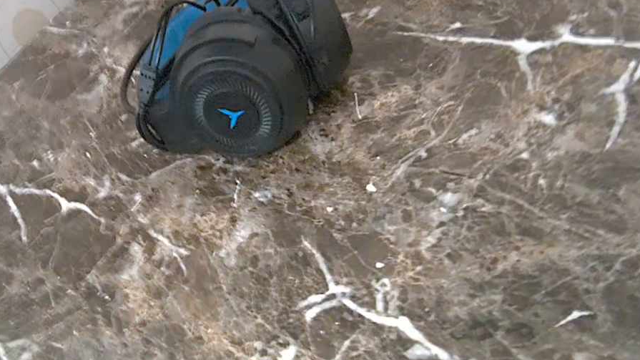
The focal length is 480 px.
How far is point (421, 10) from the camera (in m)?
0.406
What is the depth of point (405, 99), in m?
0.360
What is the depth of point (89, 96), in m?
0.532
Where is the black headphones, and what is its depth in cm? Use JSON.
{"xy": [248, 49], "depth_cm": 31.3}
